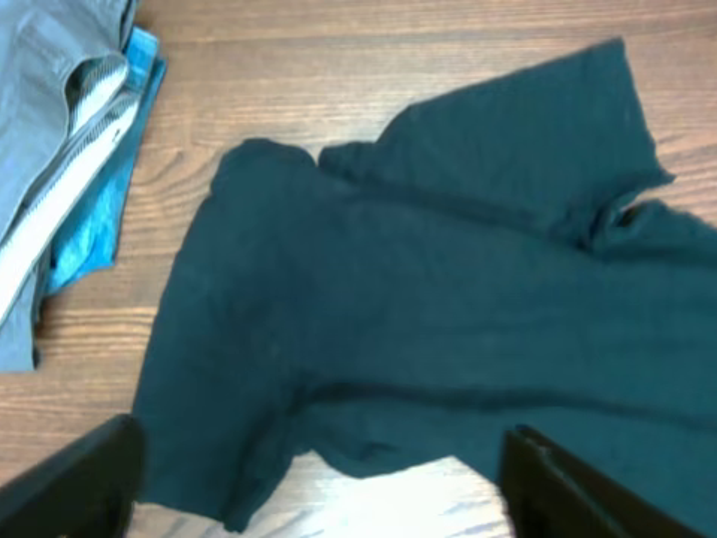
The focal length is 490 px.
closer one (the spot at (44,133), the spot at (523,115)): the spot at (44,133)
the spot at (568,85) camera range: 0.403 m
depth at the spot at (417,387): 0.380 m
the spot at (321,97) observed depth: 0.386 m
depth to the spot at (450,178): 0.390 m
distance from the spot at (568,85) to the spot at (321,97): 0.200 m
viewer distance to the spot at (177,72): 0.377 m
